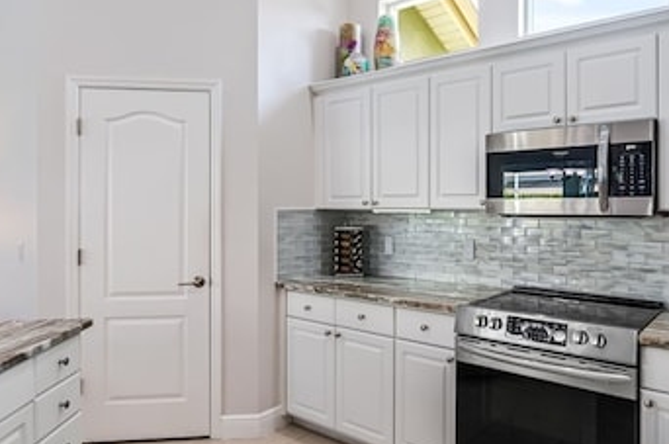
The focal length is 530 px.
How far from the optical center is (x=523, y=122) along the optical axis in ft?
8.57

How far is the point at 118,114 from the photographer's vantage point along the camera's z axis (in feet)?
10.7

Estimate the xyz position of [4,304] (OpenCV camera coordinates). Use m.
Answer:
(-2.06, 0.52, 3.62)

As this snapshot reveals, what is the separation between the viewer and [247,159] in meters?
3.33

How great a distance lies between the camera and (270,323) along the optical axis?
11.2ft

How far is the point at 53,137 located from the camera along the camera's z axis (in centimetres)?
322

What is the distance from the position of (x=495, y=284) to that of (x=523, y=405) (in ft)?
3.08

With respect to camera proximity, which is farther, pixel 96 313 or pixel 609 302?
pixel 96 313

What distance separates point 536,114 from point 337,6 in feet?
6.61

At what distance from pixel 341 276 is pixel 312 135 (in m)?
0.99

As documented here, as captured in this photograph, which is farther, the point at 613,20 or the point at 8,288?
the point at 8,288

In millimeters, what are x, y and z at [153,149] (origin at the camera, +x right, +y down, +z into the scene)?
(-1062, -440, 3304)

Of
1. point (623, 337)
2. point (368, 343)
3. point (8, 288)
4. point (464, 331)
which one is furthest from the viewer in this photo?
point (8, 288)

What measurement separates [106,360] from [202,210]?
1038 millimetres

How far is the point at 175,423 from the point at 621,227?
2.80 metres

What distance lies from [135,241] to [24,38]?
4.48 feet

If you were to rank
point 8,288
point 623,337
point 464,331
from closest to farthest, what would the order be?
point 623,337, point 464,331, point 8,288

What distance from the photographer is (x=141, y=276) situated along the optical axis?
332 centimetres

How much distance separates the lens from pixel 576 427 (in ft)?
6.74

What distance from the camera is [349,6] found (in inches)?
159

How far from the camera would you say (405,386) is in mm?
2743

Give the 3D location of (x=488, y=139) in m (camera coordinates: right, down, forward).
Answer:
(0.83, -0.44, 2.71)

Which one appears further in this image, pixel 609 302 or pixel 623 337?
pixel 609 302
